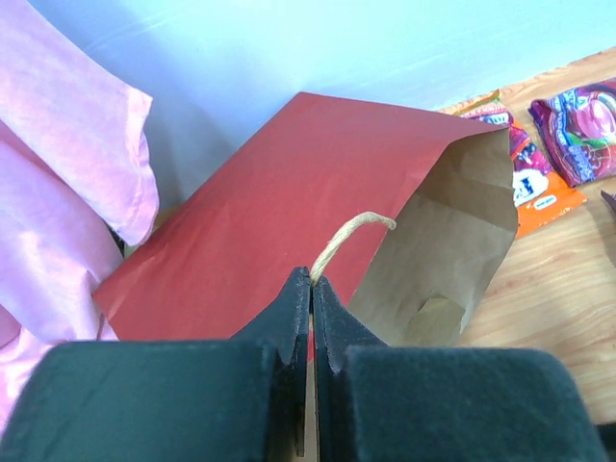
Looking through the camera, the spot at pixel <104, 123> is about 29 centimeters away.
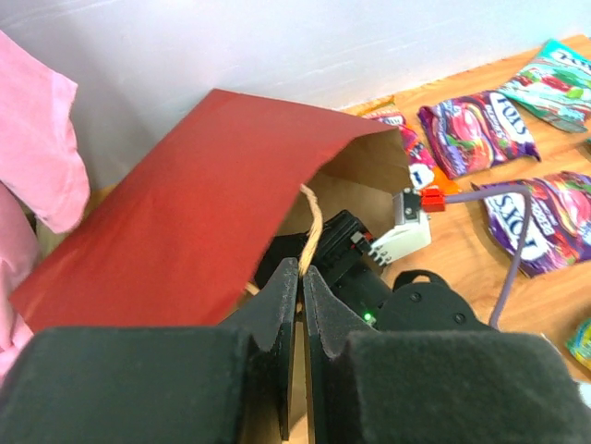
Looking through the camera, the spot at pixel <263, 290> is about 11 centimeters away.
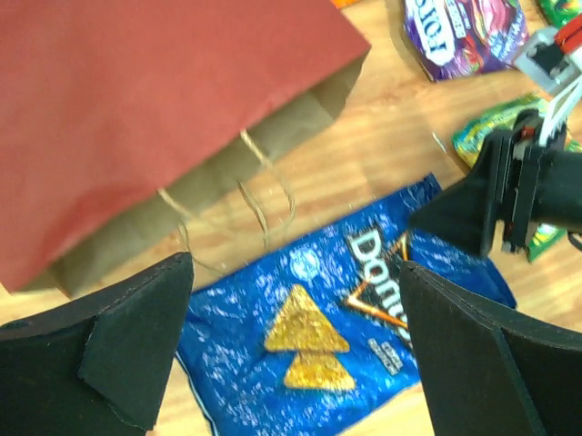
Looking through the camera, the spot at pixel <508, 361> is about 7 centimeters away.
